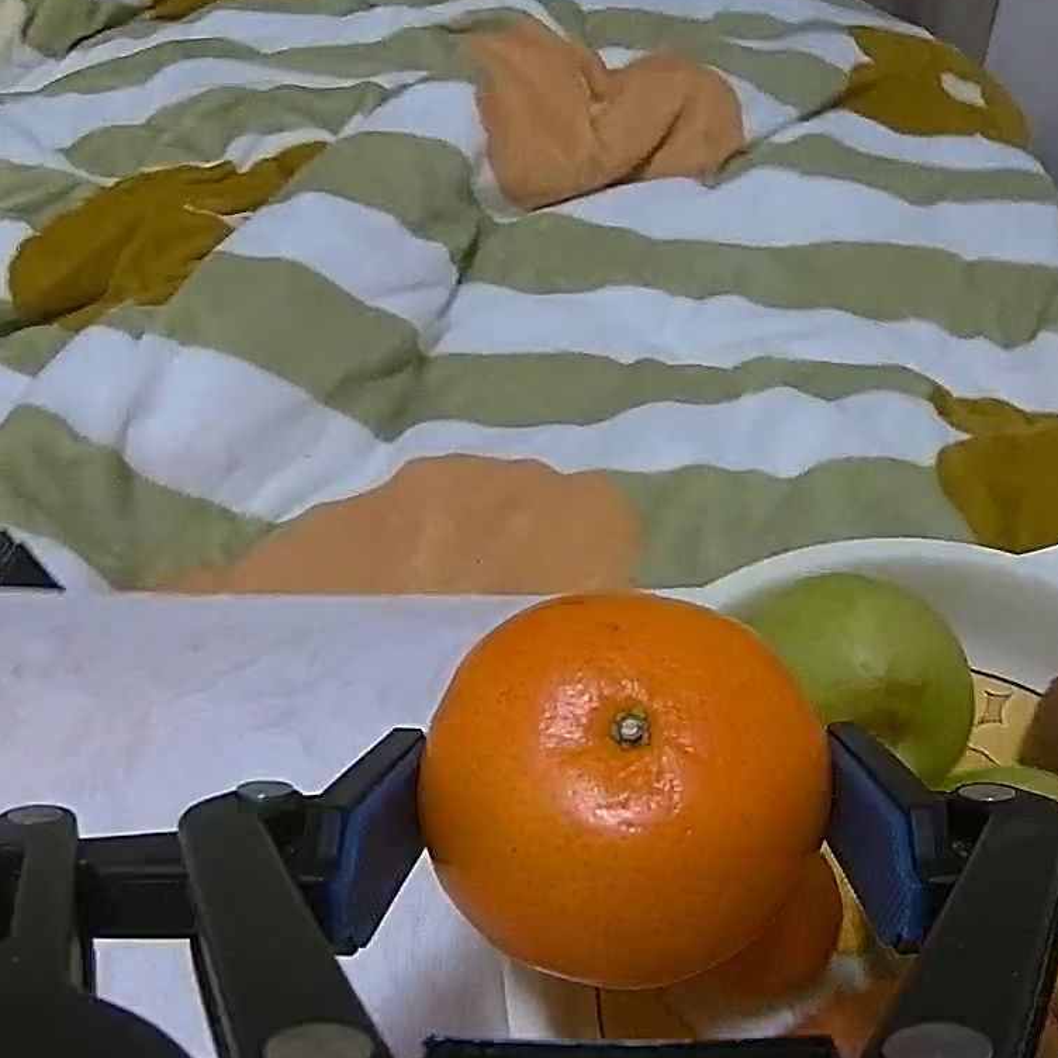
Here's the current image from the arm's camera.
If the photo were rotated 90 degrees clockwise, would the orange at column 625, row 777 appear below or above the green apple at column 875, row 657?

above

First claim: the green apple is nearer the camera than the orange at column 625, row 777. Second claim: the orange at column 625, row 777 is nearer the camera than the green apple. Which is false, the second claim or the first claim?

the first claim

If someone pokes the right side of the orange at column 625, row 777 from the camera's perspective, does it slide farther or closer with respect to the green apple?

farther

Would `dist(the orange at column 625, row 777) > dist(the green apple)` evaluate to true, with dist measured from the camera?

no

